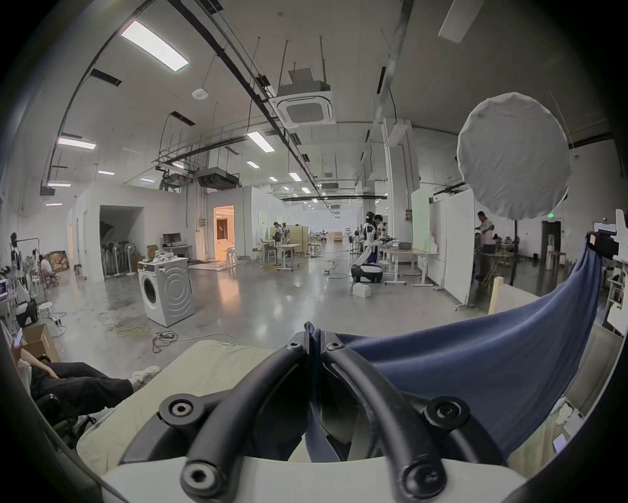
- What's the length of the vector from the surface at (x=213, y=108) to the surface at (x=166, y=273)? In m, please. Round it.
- Around 5.4 metres
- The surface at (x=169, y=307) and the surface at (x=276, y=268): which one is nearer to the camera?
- The surface at (x=169, y=307)
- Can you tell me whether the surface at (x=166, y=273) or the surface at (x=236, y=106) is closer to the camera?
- The surface at (x=166, y=273)
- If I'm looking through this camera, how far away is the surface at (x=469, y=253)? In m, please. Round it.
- Around 2.1 metres
